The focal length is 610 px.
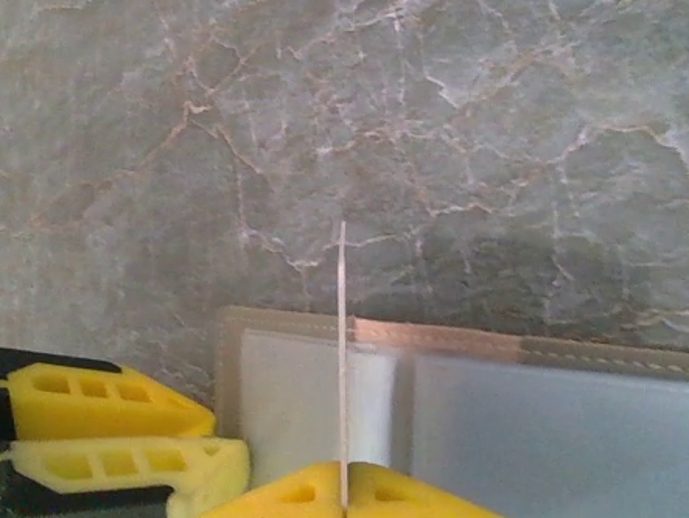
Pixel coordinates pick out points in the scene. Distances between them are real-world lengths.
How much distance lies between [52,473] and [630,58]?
0.148 metres

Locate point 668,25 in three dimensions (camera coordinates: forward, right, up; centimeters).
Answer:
(11.0, 5.9, 4.3)

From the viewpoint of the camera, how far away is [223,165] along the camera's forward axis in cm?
19.3

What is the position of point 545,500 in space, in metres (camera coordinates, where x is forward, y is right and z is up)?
(0.122, 0.041, -0.049)

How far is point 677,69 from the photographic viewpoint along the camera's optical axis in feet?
0.358

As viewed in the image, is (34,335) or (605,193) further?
(34,335)

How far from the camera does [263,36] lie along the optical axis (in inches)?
7.19

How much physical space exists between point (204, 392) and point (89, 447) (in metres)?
0.054

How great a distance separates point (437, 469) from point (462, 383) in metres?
0.021

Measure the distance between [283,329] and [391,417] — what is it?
4.0 cm

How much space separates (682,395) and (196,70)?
171mm

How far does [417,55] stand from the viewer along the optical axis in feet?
0.479

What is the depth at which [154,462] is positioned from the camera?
15.3cm

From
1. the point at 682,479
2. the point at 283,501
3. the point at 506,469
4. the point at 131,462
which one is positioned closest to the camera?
the point at 283,501

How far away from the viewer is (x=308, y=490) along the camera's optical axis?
0.081 m

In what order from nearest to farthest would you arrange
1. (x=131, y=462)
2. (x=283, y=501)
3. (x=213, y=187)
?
(x=283, y=501)
(x=131, y=462)
(x=213, y=187)

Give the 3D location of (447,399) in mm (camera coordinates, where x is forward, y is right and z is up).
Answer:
(137, 23, -32)

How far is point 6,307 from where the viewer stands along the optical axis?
0.304m

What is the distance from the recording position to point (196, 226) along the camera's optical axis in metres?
0.202

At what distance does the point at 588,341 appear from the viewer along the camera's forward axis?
118 mm

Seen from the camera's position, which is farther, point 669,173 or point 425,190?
point 425,190

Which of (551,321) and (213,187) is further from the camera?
(213,187)

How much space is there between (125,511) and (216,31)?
0.475 feet
